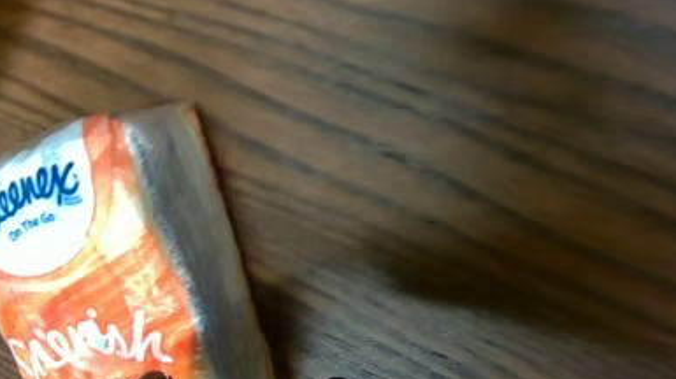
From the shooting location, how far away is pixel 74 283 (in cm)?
10.2

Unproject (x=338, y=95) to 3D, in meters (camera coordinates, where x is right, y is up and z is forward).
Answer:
(0.000, 0.018, 0.110)

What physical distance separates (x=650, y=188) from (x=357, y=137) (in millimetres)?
50

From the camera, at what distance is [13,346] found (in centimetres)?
11.2

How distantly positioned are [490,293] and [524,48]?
0.04 meters

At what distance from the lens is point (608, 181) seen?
0.10m

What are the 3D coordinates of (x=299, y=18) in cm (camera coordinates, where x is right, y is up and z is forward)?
(-0.8, 3.2, 10.9)

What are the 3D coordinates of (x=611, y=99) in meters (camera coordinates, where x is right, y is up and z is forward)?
(0.044, 0.015, 0.100)

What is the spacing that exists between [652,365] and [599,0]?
0.208 ft

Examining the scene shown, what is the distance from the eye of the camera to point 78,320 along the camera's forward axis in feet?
0.34

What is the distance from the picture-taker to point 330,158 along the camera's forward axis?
0.11m

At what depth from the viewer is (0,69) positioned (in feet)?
0.42

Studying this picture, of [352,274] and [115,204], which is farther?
[352,274]

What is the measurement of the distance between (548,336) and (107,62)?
0.346 feet

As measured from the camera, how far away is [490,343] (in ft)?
0.37

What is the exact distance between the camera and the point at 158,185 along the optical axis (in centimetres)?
10.0

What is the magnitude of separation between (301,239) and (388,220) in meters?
0.02

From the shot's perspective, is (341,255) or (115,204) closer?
(115,204)

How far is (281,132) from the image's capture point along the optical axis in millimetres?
115

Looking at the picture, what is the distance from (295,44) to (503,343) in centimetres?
6.9
